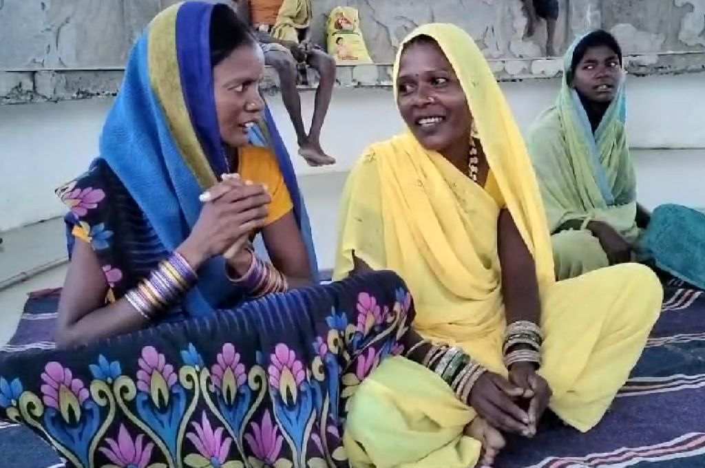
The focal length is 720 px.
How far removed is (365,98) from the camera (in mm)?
5953

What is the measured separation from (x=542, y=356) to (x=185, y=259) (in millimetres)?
770

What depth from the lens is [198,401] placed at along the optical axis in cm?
122

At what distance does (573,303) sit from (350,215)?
542 millimetres

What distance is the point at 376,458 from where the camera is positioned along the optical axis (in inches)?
49.6

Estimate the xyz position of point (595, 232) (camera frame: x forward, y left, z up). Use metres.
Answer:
(2.54, -0.86, 0.00)

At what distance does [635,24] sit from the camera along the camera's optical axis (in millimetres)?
7434

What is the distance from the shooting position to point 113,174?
140 centimetres

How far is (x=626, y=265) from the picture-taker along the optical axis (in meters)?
1.61

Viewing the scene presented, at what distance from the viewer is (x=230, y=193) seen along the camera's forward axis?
4.40 ft

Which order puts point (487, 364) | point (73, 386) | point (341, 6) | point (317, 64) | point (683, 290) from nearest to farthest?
point (73, 386) → point (487, 364) → point (683, 290) → point (317, 64) → point (341, 6)

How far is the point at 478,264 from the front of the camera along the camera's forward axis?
64.7 inches

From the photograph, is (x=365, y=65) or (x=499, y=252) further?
(x=365, y=65)

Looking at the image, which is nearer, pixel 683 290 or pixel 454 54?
pixel 454 54

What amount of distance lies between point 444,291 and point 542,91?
16.7 ft

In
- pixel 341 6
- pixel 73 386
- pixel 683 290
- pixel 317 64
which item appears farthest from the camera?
pixel 341 6

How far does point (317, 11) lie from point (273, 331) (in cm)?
592

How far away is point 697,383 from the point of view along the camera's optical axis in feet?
5.68

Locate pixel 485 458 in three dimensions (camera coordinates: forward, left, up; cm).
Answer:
(136, -25, -43)

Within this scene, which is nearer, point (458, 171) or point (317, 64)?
point (458, 171)

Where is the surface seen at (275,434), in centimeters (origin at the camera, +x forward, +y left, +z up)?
(127, 14, -36)

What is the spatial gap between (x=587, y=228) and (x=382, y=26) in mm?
4925

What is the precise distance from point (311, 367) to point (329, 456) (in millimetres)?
169
